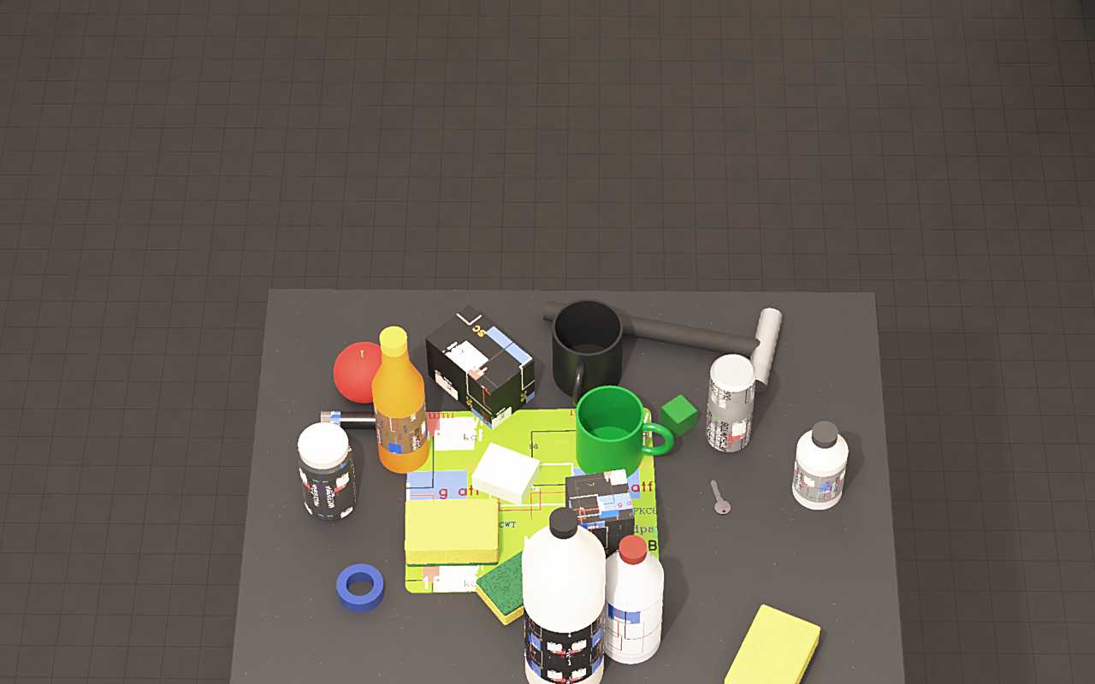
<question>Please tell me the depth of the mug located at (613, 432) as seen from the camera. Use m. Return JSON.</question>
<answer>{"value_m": 3.09}</answer>
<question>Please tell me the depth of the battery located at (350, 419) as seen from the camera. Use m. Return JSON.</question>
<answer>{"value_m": 3.08}</answer>
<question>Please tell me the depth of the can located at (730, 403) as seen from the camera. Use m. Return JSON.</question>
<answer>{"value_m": 2.99}</answer>
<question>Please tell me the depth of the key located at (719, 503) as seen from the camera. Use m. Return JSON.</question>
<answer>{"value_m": 3.03}</answer>
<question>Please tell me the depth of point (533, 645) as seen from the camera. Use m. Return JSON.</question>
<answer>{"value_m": 2.81}</answer>
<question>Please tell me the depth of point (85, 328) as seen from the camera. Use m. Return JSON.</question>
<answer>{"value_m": 4.23}</answer>
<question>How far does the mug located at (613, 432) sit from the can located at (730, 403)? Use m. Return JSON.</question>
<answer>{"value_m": 0.17}</answer>
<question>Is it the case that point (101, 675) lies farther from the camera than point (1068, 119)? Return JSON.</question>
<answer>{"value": false}</answer>
